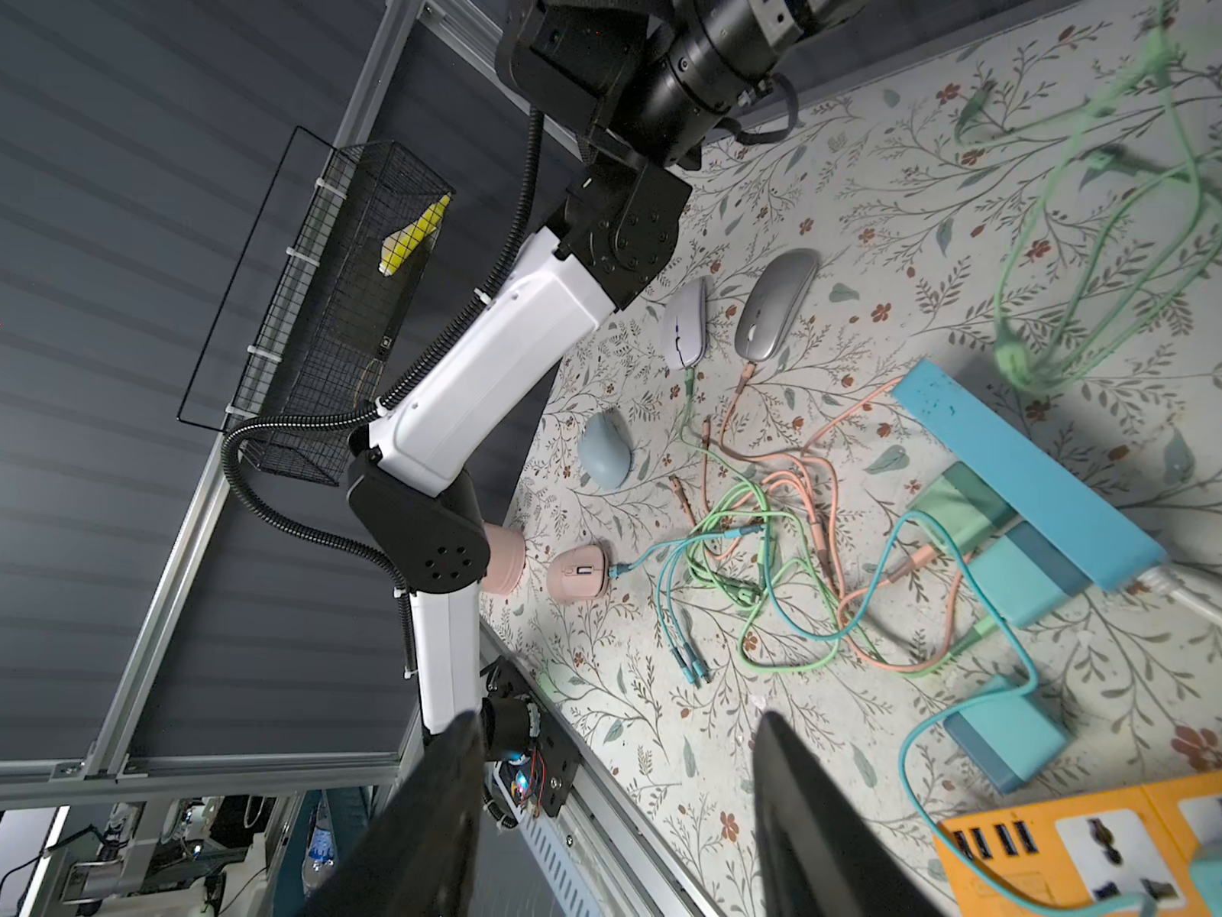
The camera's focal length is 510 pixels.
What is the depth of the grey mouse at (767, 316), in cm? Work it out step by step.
Physical span ≈ 11.6 cm
Edge pixels: (748, 361), (798, 249)
Span in pixels = sqrt((798 - 748)^2 + (361 - 249)^2) = 123 px
Depth = focal length * physical span / span in pixels = 510 * 11.6 / 123 = 48.1 cm
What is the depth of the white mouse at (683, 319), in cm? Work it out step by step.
Physical span ≈ 10.1 cm
Edge pixels: (683, 286), (683, 367)
Span in pixels = 367 - 286 = 81 px
Depth = focal length * physical span / span in pixels = 510 * 10.1 / 81 = 63.6 cm
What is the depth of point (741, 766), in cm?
41.7
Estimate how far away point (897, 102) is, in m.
0.489
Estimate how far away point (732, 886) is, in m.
0.394
